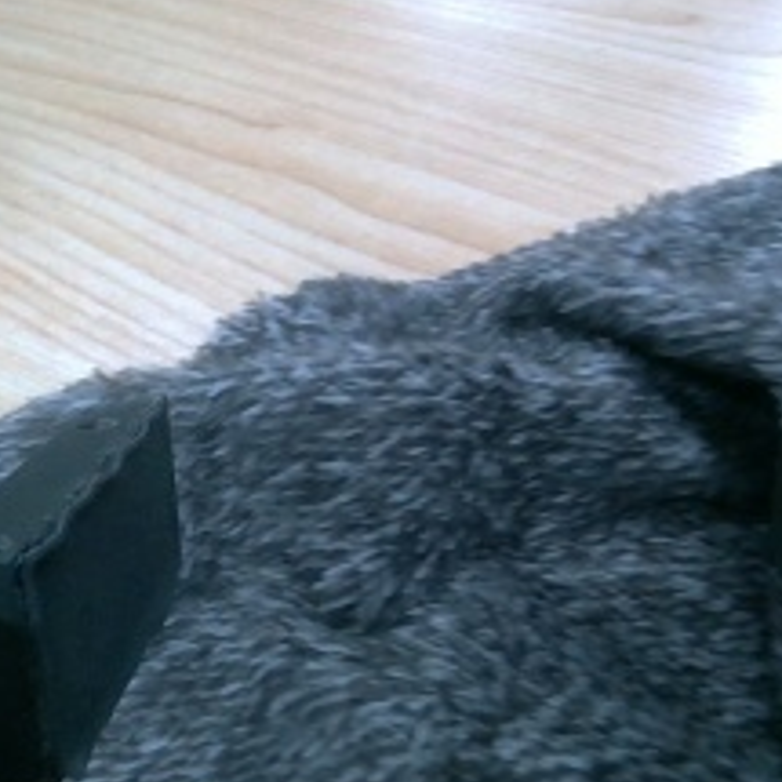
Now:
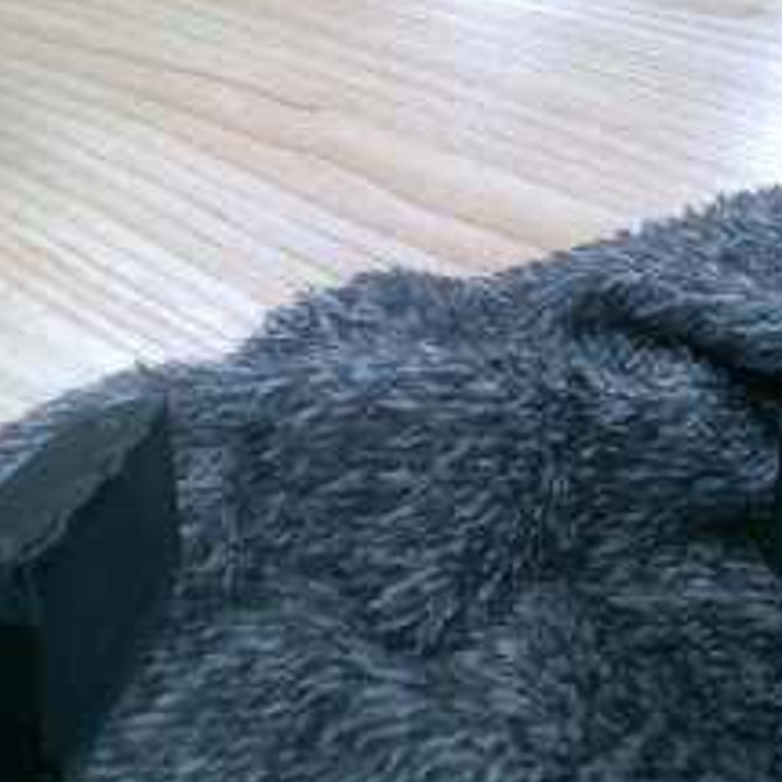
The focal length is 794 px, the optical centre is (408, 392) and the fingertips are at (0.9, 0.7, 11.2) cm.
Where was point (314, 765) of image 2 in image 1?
[265, 737]
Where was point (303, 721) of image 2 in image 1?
[255, 698]
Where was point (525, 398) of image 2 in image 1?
[453, 390]
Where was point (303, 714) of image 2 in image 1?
[255, 691]
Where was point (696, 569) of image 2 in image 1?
[624, 545]
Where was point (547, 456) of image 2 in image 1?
[476, 443]
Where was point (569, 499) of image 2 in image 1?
[500, 484]
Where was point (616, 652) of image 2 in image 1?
[547, 624]
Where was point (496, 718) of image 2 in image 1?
[425, 683]
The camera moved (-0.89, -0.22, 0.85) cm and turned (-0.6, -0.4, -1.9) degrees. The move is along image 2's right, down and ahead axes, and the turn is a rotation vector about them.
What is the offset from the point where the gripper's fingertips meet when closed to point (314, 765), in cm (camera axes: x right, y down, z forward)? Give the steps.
Same point in image 1: (265, 737)
Lens distortion: small
Corrected for the turn = (265, 737) rotated by (0.6, 0.4, 1.9) degrees = (260, 722)
Disparity in x = 260 - 314 = -54 px
Pixels from centre = 260 - 408 = -148 px
Depth = (focal length * move right - pixels from centre * move ahead) / disparity = (794 * (-0.89) - (-148) * 0.85) / (-54) = (-706.66 - (-125.8)) / (-54) = -580.86 / (-54) = 10.8 cm
Right of the camera = (x - centre x) * depth / focal length = (314 - 408) * 10.8 / 794 = -1.3 cm
Down from the camera = (y - centre y) * depth / focal length = (765 - 392) * 10.8 / 794 = 5.1 cm
From the fingertips = (right, down, depth) - fingertips = (-1.3, 5.1, 10.8) - (0.9, 0.7, 11.2) = (-2.2, 4.4, -0.4) cm
Would the fingertips close on that exact spot? no
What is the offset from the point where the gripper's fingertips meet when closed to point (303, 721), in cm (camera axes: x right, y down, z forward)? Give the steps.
Same point in image 1: (255, 698)
Lens distortion: small
Corrected for the turn = (255, 698) rotated by (0.6, 0.4, 1.9) degrees = (251, 683)
Disparity in x = 251 - 303 = -52 px
Pixels from centre = 251 - 408 = -157 px
Depth = (focal length * move right - pixels from centre * move ahead) / disparity = (794 * (-0.89) - (-157) * 0.85) / (-52) = (-706.66 - (-133.45)) / (-52) = -573.21 / (-52) = 11.0 cm
Right of the camera = (x - centre x) * depth / focal length = (303 - 408) * 11.0 / 794 = -1.5 cm
Down from the camera = (y - centre y) * depth / focal length = (721 - 392) * 11.0 / 794 = 4.6 cm
From the fingertips = (right, down, depth) - fingertips = (-1.5, 4.6, 11.0) - (0.9, 0.7, 11.2) = (-2.4, 3.9, -0.2) cm
Would the fingertips close on that exact spot? no
